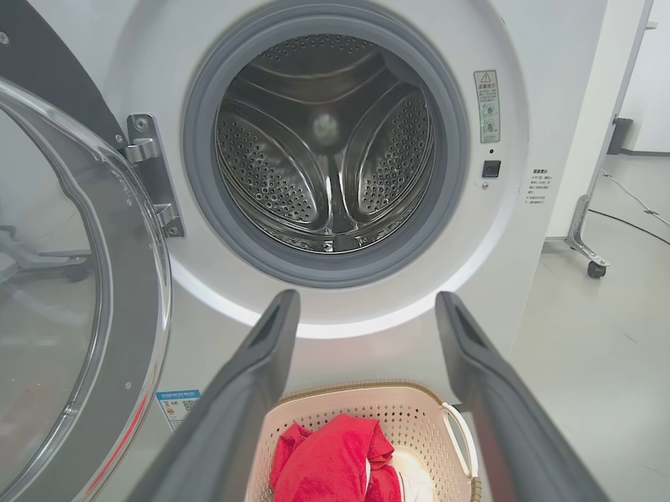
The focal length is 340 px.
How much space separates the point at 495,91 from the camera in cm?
35.5

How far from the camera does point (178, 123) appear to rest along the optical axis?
373 mm

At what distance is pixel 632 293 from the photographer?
1053 millimetres

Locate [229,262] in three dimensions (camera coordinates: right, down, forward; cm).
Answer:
(-13.0, 1.5, 44.6)

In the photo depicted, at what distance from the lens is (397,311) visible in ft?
1.605

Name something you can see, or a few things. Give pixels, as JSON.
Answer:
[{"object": "steel drum", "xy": [327, 153]}, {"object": "door", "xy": [17, 278]}]

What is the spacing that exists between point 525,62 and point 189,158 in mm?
369

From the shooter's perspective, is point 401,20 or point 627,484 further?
point 627,484

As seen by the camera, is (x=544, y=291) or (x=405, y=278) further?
(x=544, y=291)

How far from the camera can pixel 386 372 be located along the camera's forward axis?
0.522 metres

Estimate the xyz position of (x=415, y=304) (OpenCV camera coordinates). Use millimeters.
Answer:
(118, 78, 485)

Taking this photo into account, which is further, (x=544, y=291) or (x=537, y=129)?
(x=544, y=291)

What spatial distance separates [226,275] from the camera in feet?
1.485

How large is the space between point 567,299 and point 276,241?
1.005 m

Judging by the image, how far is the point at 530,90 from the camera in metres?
0.352

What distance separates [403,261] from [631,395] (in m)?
0.703

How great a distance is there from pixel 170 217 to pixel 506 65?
40.1 cm

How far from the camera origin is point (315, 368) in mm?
509
